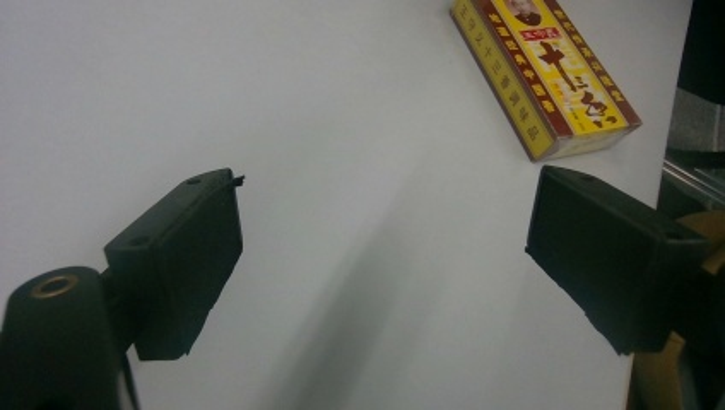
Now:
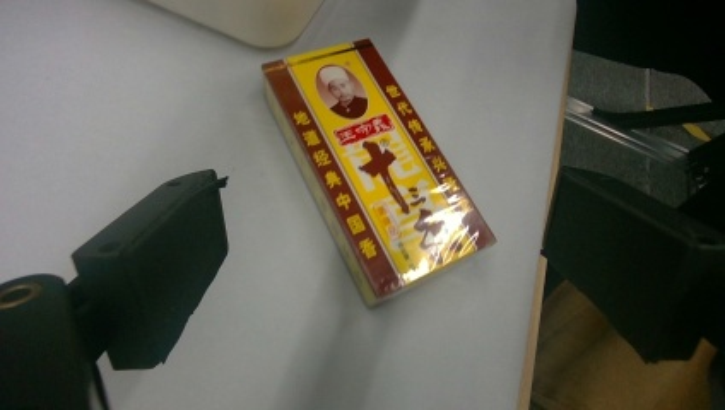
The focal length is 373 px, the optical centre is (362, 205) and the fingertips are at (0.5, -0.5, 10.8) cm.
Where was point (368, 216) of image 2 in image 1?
[547, 86]
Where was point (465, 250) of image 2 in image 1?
[619, 124]
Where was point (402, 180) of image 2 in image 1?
[570, 70]
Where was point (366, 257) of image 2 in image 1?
[547, 111]
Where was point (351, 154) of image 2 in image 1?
[532, 47]
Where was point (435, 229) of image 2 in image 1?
[596, 105]
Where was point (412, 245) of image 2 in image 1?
[580, 111]
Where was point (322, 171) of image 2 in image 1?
[512, 53]
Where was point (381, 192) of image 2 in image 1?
[555, 74]
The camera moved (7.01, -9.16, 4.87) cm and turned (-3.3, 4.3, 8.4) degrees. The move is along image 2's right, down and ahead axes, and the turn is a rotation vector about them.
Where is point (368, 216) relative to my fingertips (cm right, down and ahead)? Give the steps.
In image 1: (547, 86)
Lens distortion: small
With the camera's turn undone = (547, 86) rotated by (3.3, -4.3, -8.4) degrees = (497, 42)
Parallax in y = 42 - 216 = -174 px
Pixels from centre = 42 - 205 = -163 px
Depth = (focal length · move down - pixels from centre · move ahead) / parallax = (373 · (-9.16) - (-163) · 4.87) / (-174) = (-3416.68 - (-793.81)) / (-174) = -2622.87 / (-174) = 15.1 cm
Right of the camera = (x - centre x) · depth / focal length = (368 - 362) · 15.1 / 373 = 0.2 cm
Down from the camera = (y - centre y) · depth / focal length = (216 - 205) · 15.1 / 373 = 0.4 cm
Offset = (right, down, depth) - fingertips = (0.2, 0.4, 15.1) - (0.5, -0.5, 10.8) = (-0.3, 0.9, 4.3) cm
Would closing now pinch that exact spot? no
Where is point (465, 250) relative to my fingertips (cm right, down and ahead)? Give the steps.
In image 1: (619, 124)
Lens distortion: small
With the camera's turn undone = (619, 124) rotated by (3.3, -4.3, -8.4) degrees = (568, 72)
Parallax in y = 72 - 250 = -178 px
Pixels from centre = 72 - 205 = -133 px
Depth = (focal length · move down - pixels from centre · move ahead) / parallax = (373 · (-9.16) - (-133) · 4.87) / (-178) = (-3416.68 - (-647.71)) / (-178) = -2768.97 / (-178) = 15.6 cm
Right of the camera = (x - centre x) · depth / focal length = (465 - 362) · 15.6 / 373 = 4.3 cm
Down from the camera = (y - centre y) · depth / focal length = (250 - 205) · 15.6 / 373 = 1.9 cm
Offset = (right, down, depth) - fingertips = (4.3, 1.9, 15.6) - (0.5, -0.5, 10.8) = (3.8, 2.4, 4.8) cm
Would closing now pinch that exact spot? no
